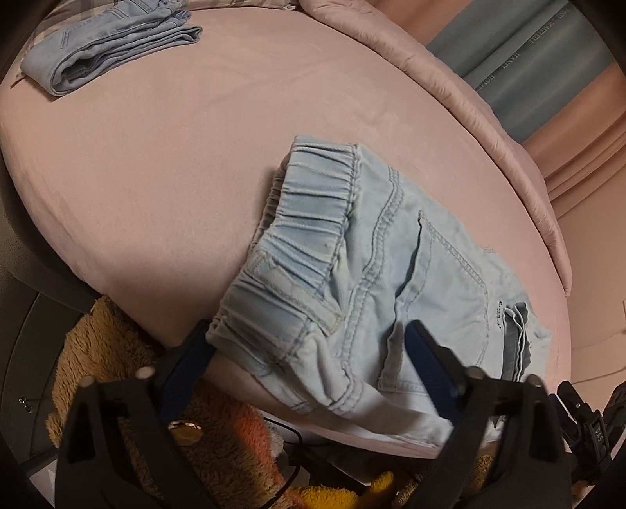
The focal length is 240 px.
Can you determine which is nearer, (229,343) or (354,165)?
(229,343)

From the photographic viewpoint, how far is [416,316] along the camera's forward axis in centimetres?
12.4

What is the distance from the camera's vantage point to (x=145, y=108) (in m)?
0.11

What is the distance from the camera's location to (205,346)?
0.08 metres

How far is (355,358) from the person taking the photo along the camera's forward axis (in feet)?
0.33

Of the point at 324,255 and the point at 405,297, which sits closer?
the point at 324,255

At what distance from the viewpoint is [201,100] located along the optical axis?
13.9cm

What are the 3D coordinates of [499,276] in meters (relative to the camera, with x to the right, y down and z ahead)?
(0.192, 0.019, 0.199)

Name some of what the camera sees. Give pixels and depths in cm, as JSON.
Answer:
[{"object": "pink sheet", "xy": [157, 157], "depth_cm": 10.8}]

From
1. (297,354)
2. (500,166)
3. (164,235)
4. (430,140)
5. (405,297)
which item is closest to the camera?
(297,354)

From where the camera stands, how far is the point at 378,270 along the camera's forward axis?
0.11 m

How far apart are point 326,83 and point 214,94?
15.1 centimetres

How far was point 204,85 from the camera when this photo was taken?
147mm

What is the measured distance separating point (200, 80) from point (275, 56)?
0.13 meters

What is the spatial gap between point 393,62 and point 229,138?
629mm

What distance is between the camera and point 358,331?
0.10 metres

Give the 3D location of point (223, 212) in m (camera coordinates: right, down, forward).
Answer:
(-0.047, -0.023, 0.116)

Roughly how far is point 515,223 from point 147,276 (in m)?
0.62
